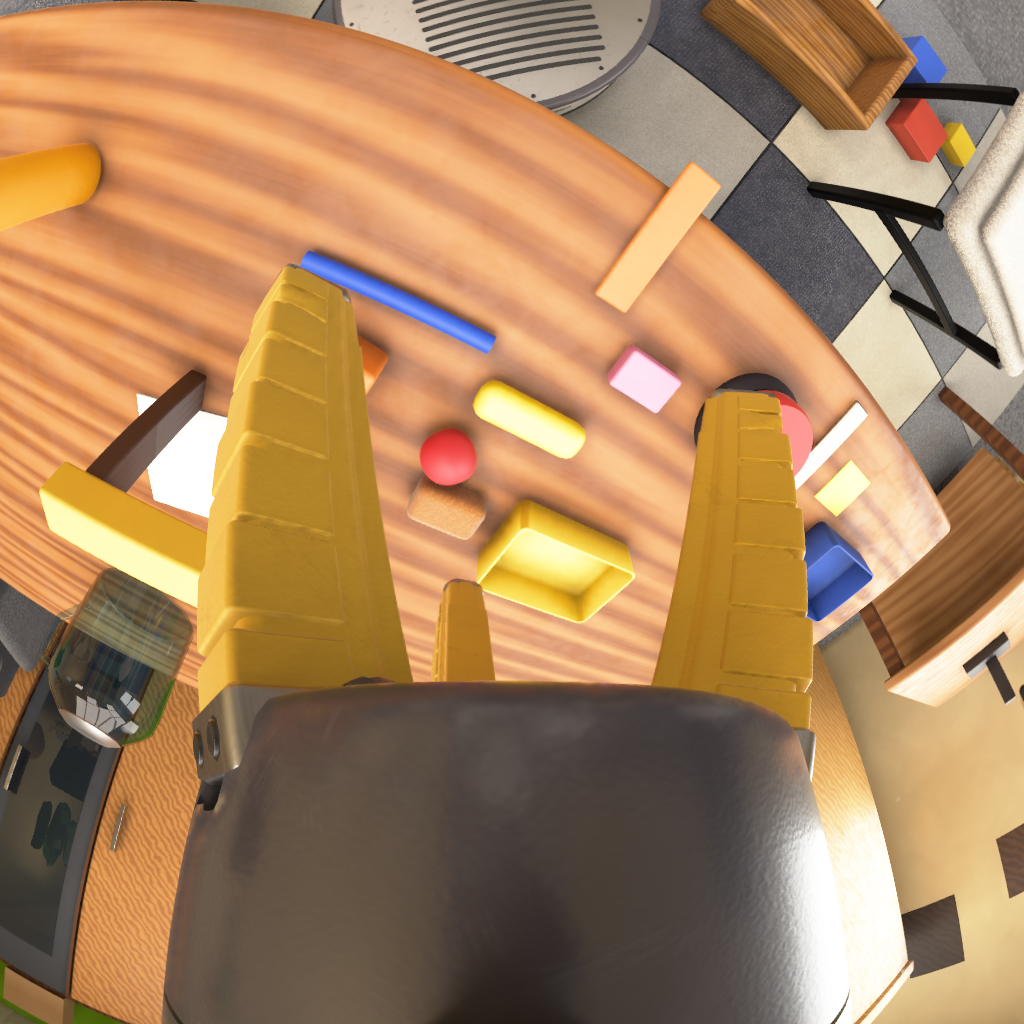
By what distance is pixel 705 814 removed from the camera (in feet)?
0.084

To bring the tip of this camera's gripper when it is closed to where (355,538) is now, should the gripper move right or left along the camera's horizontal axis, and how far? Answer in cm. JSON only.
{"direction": "left", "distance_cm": 2.0}

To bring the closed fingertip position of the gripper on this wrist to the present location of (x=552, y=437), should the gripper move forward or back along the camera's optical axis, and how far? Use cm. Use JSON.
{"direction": "forward", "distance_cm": 23.5}

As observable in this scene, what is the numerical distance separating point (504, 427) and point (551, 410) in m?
0.041

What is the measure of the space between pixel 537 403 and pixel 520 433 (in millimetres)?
28

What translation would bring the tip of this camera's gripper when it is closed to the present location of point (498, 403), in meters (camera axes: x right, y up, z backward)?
(-0.009, 0.066, -0.214)

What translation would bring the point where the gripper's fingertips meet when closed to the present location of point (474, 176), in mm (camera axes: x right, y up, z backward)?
(-24, 213, -120)

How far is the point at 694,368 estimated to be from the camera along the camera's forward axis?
1.155 feet

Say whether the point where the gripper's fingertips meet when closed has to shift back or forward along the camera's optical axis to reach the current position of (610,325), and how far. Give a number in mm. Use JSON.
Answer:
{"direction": "forward", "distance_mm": 196}

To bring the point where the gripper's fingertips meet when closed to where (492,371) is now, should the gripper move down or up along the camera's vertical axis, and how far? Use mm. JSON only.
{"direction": "up", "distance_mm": 95}

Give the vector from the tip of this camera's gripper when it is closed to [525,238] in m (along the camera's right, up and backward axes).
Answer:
(0.011, 0.177, -0.152)

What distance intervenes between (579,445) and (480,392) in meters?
0.093

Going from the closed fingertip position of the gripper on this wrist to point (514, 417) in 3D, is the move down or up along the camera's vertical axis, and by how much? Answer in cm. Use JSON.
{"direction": "up", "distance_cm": 5.6}

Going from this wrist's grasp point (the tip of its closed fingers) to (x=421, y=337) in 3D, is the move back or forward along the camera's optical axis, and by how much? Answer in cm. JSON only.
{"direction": "forward", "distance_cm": 20.2}

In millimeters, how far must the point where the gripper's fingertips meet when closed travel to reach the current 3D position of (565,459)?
287

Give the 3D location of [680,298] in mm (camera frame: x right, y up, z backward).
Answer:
(131, 166, -313)

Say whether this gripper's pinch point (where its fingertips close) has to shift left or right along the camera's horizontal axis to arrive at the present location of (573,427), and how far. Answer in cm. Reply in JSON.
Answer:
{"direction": "right", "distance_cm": 5.2}

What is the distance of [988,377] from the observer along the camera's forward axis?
101.4cm

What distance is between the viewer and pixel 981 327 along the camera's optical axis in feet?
2.953

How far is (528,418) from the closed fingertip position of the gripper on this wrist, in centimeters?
23.1
